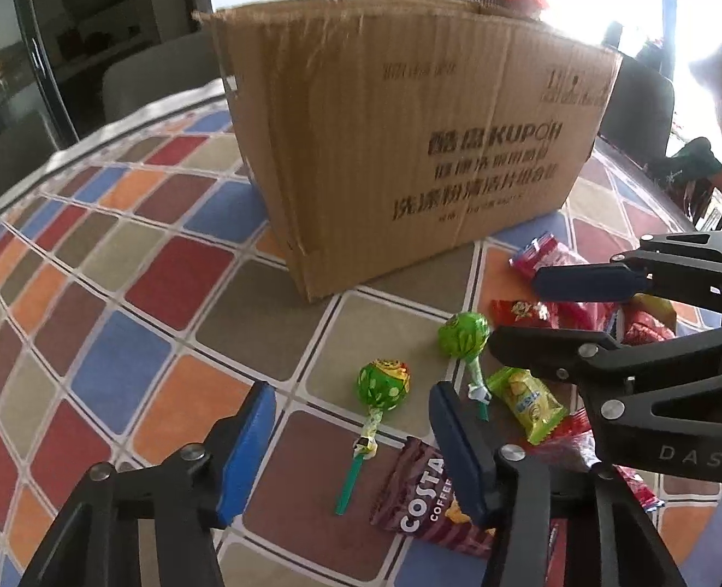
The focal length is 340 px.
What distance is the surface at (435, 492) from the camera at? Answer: 12.6 centimetres
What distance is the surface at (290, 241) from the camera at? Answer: 15.0 centimetres
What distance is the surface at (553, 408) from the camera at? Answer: 14.3 centimetres
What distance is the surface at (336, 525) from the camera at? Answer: 12.4 centimetres
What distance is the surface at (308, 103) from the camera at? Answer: 9.8 centimetres
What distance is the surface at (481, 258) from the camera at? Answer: 21.5 centimetres
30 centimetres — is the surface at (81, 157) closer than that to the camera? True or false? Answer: false
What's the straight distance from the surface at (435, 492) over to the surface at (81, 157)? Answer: 62.3 centimetres
